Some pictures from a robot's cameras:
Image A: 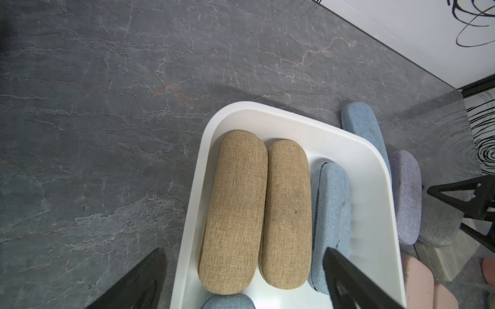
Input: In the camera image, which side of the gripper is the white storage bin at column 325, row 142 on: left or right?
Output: right
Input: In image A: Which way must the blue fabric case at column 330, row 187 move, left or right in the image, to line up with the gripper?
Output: left
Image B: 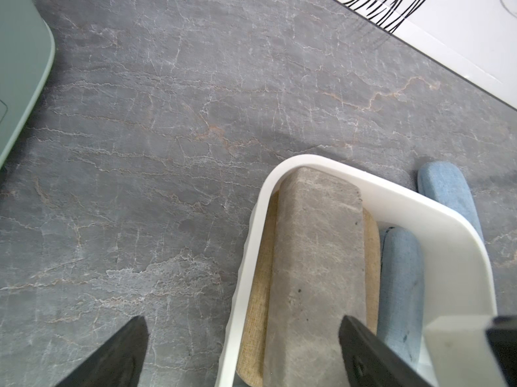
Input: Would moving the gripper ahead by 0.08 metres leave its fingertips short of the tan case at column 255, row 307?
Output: No.
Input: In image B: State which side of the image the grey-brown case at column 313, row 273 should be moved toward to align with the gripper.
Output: left
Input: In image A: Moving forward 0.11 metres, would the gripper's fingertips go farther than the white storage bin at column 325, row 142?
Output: No.
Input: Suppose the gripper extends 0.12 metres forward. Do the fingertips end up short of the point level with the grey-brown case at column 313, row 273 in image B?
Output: No.
